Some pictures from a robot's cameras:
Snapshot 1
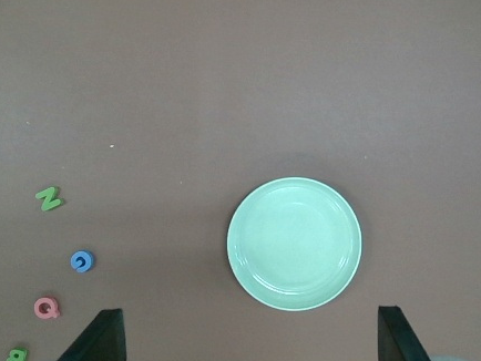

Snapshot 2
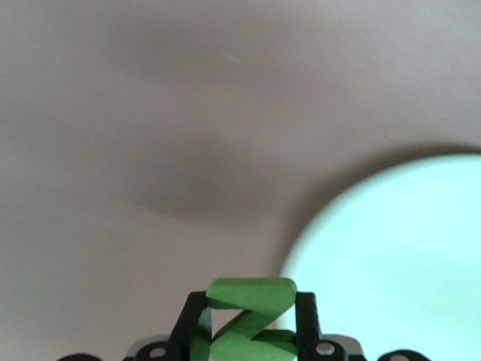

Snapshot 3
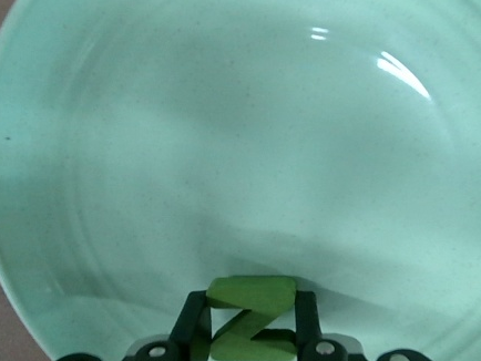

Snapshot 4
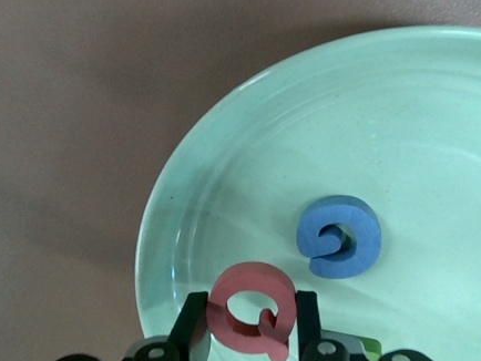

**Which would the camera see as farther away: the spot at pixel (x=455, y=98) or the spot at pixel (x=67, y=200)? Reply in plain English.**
Between the spot at pixel (x=67, y=200) and the spot at pixel (x=455, y=98), the one that lies farther from the camera is the spot at pixel (x=67, y=200).

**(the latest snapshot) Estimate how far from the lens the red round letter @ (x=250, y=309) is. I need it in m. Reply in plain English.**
The image puts the red round letter @ (x=250, y=309) at a depth of 0.183 m.

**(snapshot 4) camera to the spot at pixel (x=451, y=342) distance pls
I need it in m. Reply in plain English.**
The z-distance from the camera to the spot at pixel (x=451, y=342) is 0.167 m.

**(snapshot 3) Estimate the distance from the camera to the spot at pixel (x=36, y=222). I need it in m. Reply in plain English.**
Along the camera's viewing axis, the spot at pixel (x=36, y=222) is 0.155 m out.

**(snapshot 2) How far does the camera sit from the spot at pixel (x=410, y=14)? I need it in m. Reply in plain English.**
Relative to the camera, the spot at pixel (x=410, y=14) sits at a depth of 0.206 m.

